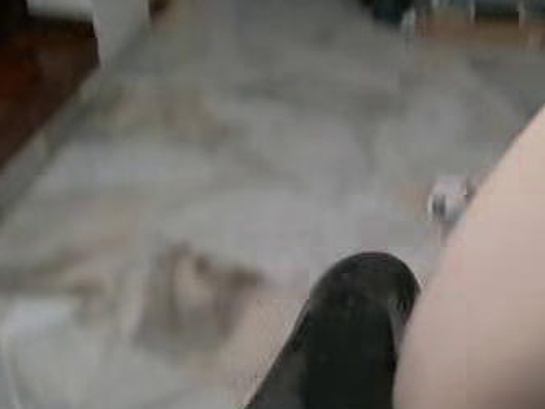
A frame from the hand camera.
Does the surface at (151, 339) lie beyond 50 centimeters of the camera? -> Yes.
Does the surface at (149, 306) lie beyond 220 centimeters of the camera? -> No.
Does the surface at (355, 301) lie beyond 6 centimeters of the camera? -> Yes.
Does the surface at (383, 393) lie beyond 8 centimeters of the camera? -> No.
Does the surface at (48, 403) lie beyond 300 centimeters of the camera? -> No.
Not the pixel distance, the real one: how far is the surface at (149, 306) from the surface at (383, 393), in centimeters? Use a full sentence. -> Between the surface at (149, 306) and the surface at (383, 393), the distance is 129.0 centimeters.
